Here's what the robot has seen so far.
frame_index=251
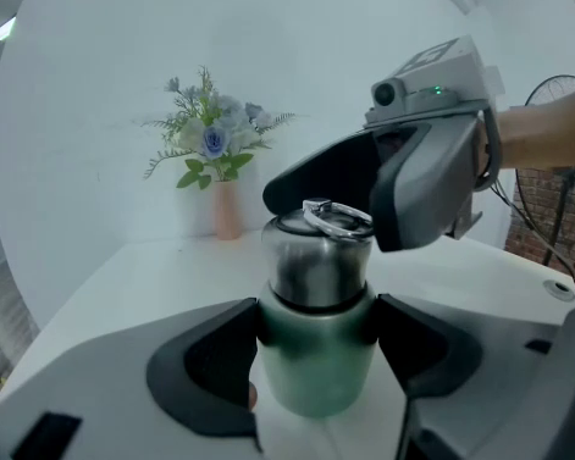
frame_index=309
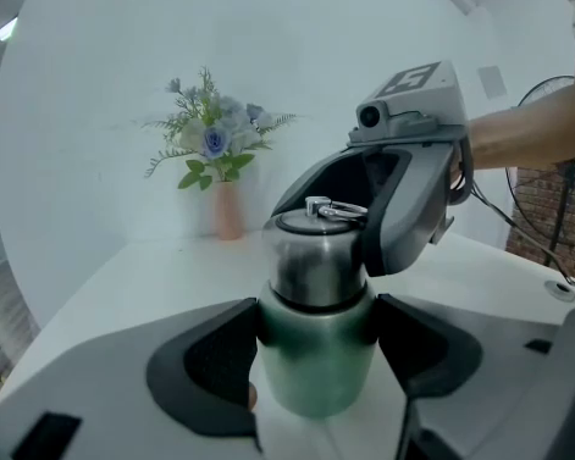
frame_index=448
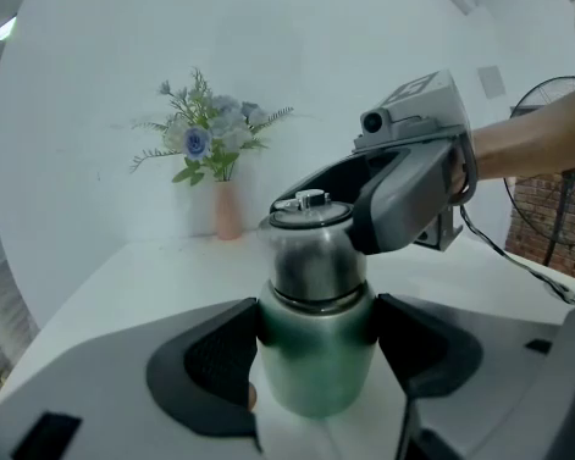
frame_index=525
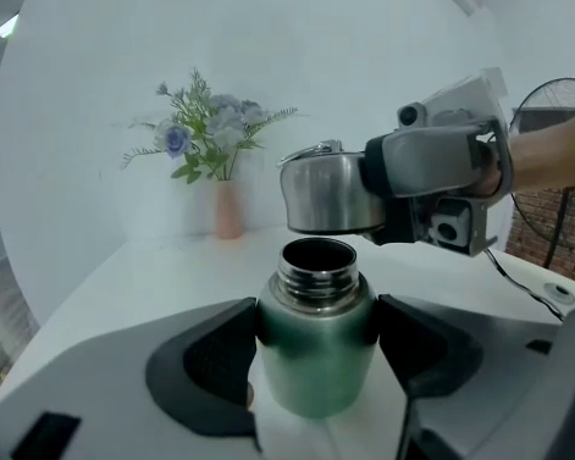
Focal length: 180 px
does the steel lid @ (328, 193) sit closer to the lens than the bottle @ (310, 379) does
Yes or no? Yes
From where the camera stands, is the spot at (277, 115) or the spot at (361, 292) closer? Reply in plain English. The nearer one is the spot at (361, 292).
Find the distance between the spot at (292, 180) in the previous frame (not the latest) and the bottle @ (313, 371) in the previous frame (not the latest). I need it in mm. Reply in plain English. ~418 mm
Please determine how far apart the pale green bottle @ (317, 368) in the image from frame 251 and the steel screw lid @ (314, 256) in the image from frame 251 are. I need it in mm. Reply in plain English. They're about 71 mm apart.
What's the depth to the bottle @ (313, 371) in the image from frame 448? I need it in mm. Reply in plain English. It's roughly 92 mm from the lens.
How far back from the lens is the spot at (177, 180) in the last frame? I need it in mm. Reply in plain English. Depth: 375 mm.
